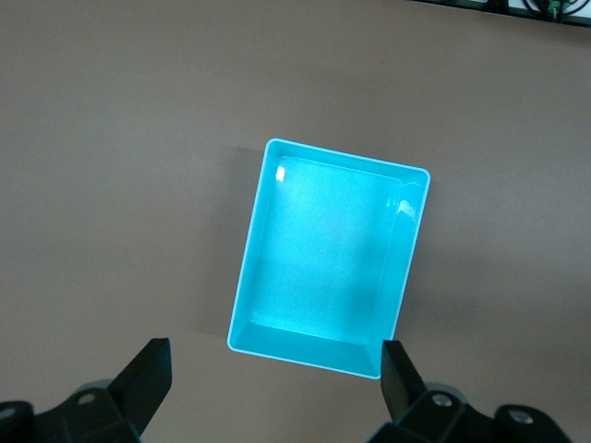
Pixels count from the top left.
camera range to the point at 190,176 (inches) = 24.2
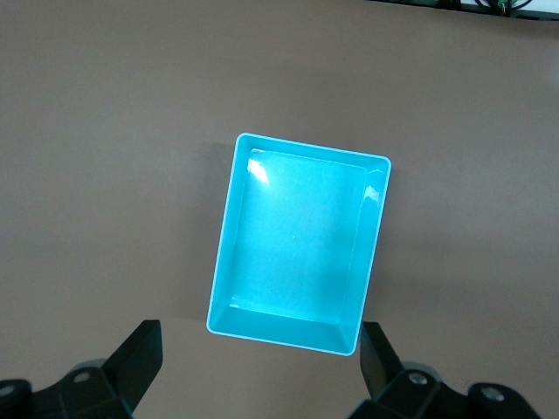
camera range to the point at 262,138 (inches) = 20.7
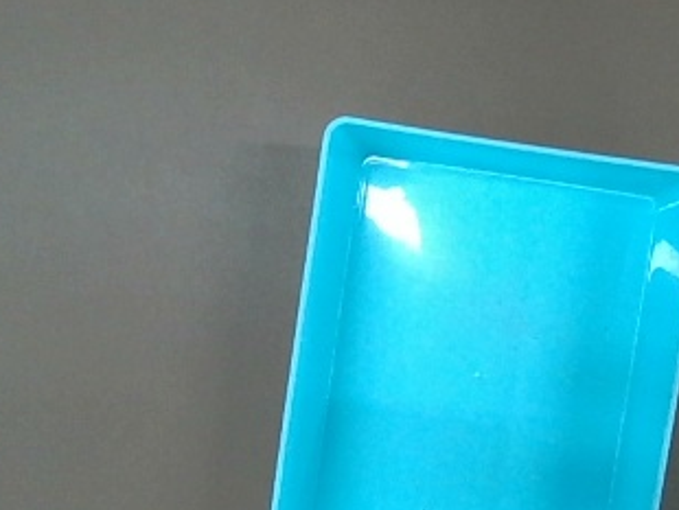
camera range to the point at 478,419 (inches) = 24.3
